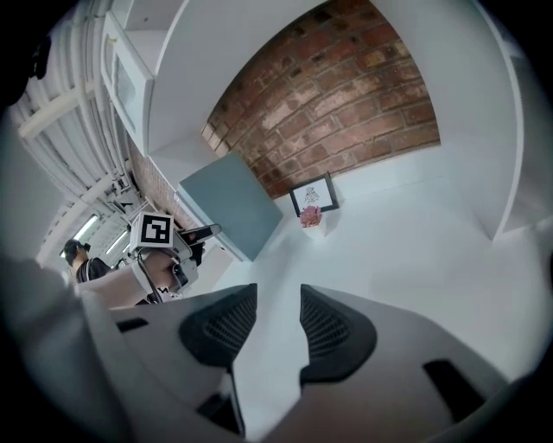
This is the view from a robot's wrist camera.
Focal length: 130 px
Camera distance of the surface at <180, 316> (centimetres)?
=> 4.9 cm or so.
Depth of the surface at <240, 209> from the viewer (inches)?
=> The depth is 16.2 in.
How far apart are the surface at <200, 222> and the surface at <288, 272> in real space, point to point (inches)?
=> I'd say 12.0 in.
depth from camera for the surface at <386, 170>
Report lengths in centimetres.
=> I'd say 27.6 cm.
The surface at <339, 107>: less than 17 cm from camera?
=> no
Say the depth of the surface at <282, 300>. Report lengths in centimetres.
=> The depth is 24.6 cm.
